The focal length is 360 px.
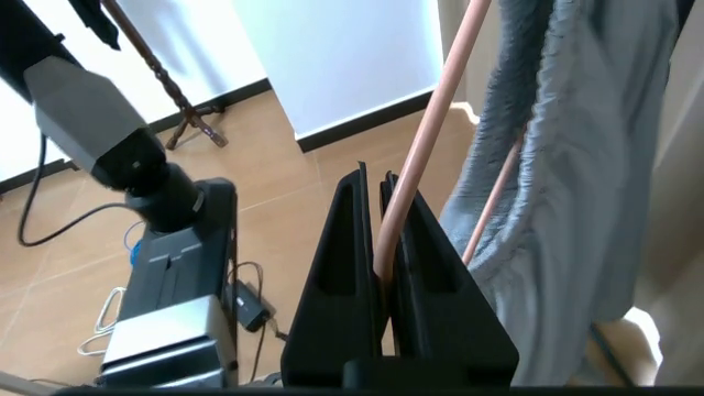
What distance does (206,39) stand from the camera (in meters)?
2.112

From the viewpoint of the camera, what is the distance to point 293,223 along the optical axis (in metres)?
1.565

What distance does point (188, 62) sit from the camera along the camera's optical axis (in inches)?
85.84

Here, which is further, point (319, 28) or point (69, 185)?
point (69, 185)

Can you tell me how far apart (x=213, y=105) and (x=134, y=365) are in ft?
7.453

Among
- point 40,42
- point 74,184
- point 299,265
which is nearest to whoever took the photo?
point 40,42

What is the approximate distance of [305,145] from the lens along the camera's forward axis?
184.2 centimetres

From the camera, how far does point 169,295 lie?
43.7cm

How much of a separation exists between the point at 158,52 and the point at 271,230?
1.390 metres

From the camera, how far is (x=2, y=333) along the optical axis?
1611 millimetres

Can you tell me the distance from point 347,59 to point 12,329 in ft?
6.455

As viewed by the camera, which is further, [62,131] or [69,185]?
[69,185]

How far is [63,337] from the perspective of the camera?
148.0cm

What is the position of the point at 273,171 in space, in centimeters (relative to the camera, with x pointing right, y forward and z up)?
(-40.6, 184.4, 14.3)

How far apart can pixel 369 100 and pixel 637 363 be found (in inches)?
55.37

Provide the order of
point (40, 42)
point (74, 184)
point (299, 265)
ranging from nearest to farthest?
point (40, 42)
point (299, 265)
point (74, 184)

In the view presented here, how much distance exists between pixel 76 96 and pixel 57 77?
0.021m

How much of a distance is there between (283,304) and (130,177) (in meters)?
1.003

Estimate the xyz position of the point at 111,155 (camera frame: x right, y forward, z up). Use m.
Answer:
(-0.258, 0.377, 0.046)

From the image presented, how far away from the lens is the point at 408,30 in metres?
1.553

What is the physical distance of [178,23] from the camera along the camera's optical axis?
201.3cm

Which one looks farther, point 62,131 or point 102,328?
point 102,328

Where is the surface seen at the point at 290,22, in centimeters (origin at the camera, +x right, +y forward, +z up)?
(-24.1, 139.6, 69.6)
